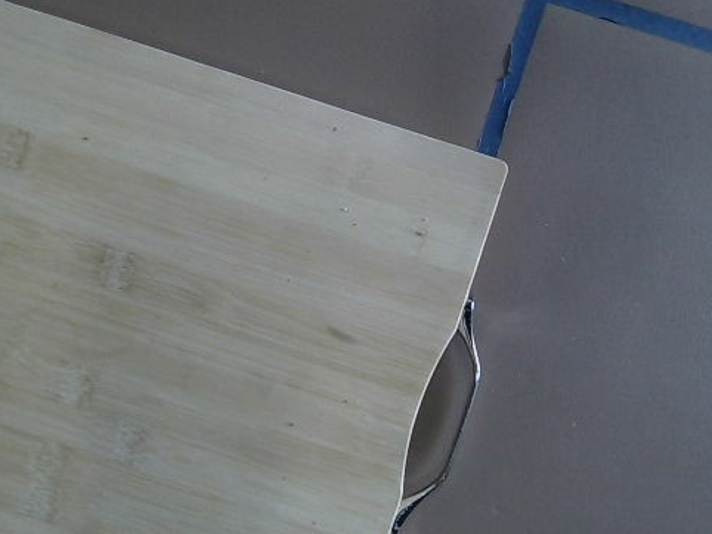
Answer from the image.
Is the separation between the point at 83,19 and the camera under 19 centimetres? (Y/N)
N
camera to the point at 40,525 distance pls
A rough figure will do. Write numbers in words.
thirty-one centimetres
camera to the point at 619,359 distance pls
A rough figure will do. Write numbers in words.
thirty-two centimetres
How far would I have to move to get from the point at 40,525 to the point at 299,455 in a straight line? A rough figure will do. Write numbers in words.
twelve centimetres
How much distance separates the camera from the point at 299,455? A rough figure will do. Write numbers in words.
thirty-one centimetres
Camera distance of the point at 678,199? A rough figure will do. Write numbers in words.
thirty-two centimetres
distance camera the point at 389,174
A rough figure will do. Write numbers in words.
thirty-one centimetres
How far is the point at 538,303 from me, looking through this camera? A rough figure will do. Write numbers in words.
thirty-three centimetres
